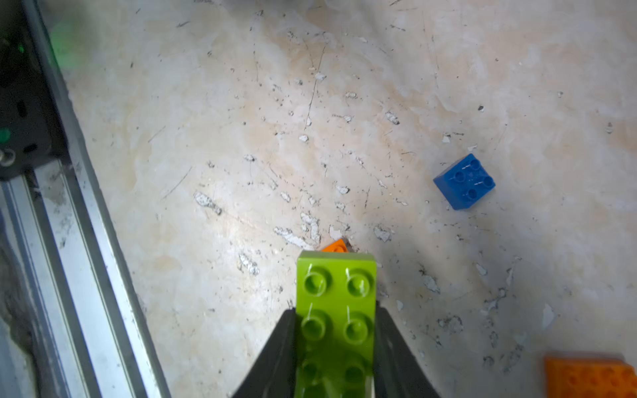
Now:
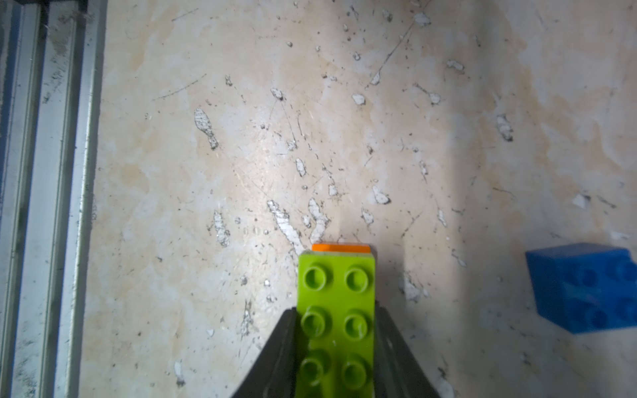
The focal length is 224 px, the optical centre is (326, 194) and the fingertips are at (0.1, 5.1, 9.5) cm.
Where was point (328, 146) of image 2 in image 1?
[297, 175]
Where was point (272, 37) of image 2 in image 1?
[229, 123]
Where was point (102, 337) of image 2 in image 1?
[190, 392]
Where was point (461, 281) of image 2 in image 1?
[408, 214]
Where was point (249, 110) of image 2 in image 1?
[234, 177]
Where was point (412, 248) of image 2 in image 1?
[374, 210]
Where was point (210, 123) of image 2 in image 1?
[209, 198]
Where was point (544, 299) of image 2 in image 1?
[451, 199]
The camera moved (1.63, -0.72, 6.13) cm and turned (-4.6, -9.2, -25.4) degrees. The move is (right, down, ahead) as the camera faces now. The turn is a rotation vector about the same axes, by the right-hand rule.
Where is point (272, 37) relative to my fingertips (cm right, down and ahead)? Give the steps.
Match in image 1: (229, 123)
Lens distortion: small, but non-square pixels can throw off triangulation
Estimated depth ≈ 14.3 cm
Right of the camera ≈ -3.5 cm
Down from the camera ≈ -9.4 cm
Offset = (right, down, depth) - fingertips = (-3.5, -9.4, 14.3) - (0.1, 5.1, 9.5) = (-3.6, -14.5, 4.8) cm
Would closing now pinch that exact spot? no
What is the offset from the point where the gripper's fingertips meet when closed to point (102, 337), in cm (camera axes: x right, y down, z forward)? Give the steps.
Match in image 1: (190, 392)
Lens distortion: small
Corrected for the turn = (190, 392) rotated by (4.6, 9.2, 25.4) degrees = (184, 288)
Shift in x = 184 - 102 = 82 px
Pixels from centre = 184 - 326 = -142 px
Depth = (focal length * move right - pixels from centre * move ahead) / shift = (224 * 1.63 - (-142) * 6.13) / 82 = (365.12 - (-870.46)) / 82 = 1235.58 / 82 = 15.1 cm
Right of the camera ≈ -15.2 cm
Down from the camera ≈ 9.1 cm
Offset = (right, down, depth) - fingertips = (-15.2, 9.1, 15.1) - (0.1, 5.1, 9.5) = (-15.3, 4.0, 5.6) cm
Would closing now pinch that exact spot? no
